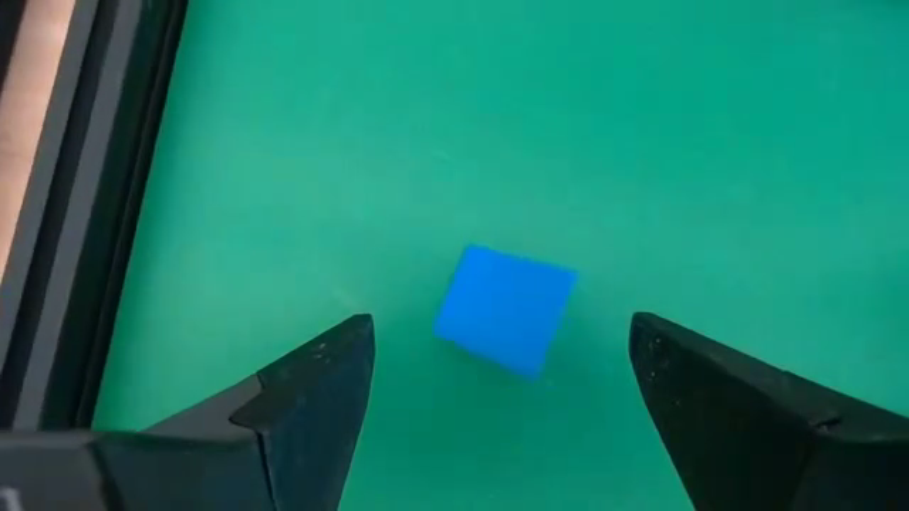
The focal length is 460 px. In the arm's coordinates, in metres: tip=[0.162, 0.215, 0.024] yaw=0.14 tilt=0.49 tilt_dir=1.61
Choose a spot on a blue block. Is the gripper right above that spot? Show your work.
Blue block: at (503, 308)
Where the gripper would land: (491, 338)
Offset right in the image ≈ 0.003 m
Offset up in the image ≈ 0.009 m
Image right, in the arm's axes = (cos(yaw), sin(yaw)) = (cos(0.14), sin(0.14)) = (0.990, 0.140)
Image up, in the arm's axes = (-sin(yaw), cos(yaw)) = (-0.140, 0.990)
Move = offset right × image right + offset up × image up = 0.003 × (0.990, 0.140) + 0.009 × (-0.140, 0.990) = (0.002, 0.009) m
Target = tip + move = (0.162, 0.215) + (0.002, 0.009) = (0.164, 0.224) m
Distance to move = √(0.002² + 0.009²) = 0.009 m
Lined up (within 0.02 m)? 0.009 < 0.02, so yes
